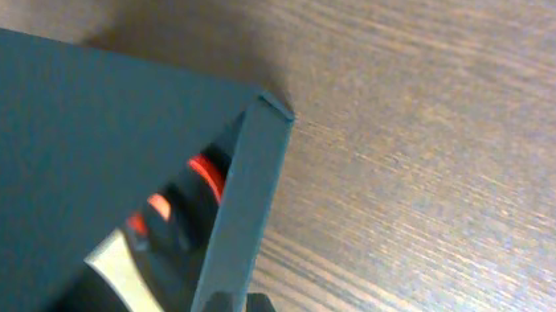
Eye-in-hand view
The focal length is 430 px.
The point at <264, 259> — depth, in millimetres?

I'd estimate 280 millimetres.

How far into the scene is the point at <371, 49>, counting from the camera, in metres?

About 0.272 metres from the camera.

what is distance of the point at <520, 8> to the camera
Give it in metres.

About 0.255 metres from the camera.

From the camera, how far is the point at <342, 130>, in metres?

The point at <342, 130> sits about 0.274 metres away.

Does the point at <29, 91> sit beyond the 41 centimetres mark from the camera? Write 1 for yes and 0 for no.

0

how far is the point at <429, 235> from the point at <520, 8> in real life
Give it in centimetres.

approx 13.9 centimetres

